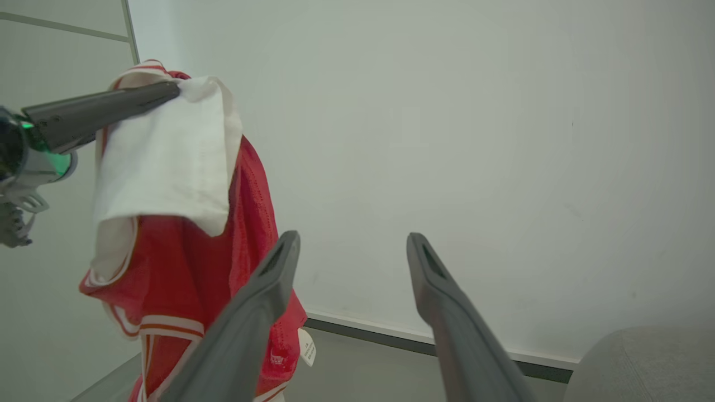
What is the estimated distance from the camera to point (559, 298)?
0.588 metres

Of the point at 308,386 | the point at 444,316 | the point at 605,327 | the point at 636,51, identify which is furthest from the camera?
the point at 308,386

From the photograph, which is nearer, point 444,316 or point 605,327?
point 444,316

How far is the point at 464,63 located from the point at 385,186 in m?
0.302

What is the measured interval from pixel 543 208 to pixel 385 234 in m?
0.356

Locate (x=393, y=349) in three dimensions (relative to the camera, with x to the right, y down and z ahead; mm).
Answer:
(113, 374, 799)

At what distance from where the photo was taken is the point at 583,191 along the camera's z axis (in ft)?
1.667

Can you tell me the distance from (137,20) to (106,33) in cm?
27.4

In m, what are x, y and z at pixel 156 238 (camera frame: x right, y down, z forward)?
(-0.133, 0.010, 0.179)

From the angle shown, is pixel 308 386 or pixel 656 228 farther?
pixel 308 386

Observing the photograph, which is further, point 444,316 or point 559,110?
point 559,110

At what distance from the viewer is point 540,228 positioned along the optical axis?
0.560 metres

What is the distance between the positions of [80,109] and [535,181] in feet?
2.129

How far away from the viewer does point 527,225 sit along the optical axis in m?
0.568

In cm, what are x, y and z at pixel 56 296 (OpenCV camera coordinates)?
(-65.7, 16.1, 56.4)

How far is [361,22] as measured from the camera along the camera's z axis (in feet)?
1.869

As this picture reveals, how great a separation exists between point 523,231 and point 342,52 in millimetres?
566

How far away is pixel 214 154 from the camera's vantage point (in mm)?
159

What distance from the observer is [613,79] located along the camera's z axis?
1.435 feet

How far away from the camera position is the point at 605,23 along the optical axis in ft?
1.372

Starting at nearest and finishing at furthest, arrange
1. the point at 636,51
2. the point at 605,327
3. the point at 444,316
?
the point at 444,316 → the point at 636,51 → the point at 605,327

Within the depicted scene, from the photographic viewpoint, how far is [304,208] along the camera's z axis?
2.587 feet

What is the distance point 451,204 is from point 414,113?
21.9 centimetres
